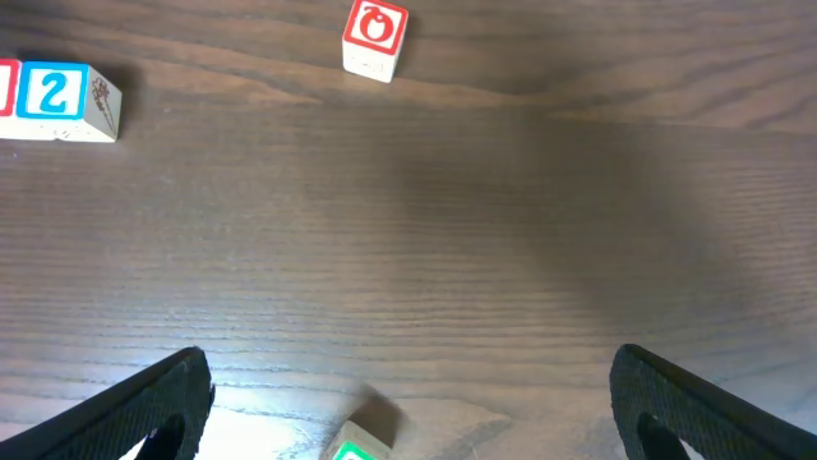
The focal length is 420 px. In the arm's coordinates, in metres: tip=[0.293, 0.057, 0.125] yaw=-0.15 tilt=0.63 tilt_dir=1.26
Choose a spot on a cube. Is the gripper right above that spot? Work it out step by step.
Cube: at (375, 26)
Where the gripper would land: (376, 338)
Error right in the image ≈ -0.006 m
Error up in the image ≈ 0.164 m
Image right, in the arm's axes = (cos(yaw), sin(yaw)) = (cos(-0.15), sin(-0.15)) = (0.989, -0.149)
Image up, in the arm's axes = (-sin(yaw), cos(yaw)) = (0.149, 0.989)
Move = error right × image right + error up × image up = -0.006 × (0.989, -0.149) + 0.164 × (0.149, 0.989) = (0.019, 0.163) m
Goal = tip + move = (0.293, 0.057) + (0.019, 0.163) = (0.312, 0.220) m
Distance to move = √(0.019² + 0.163²) = 0.164 m
Lined up (within 0.02 m)? 0.164 ≥ 0.02, so no
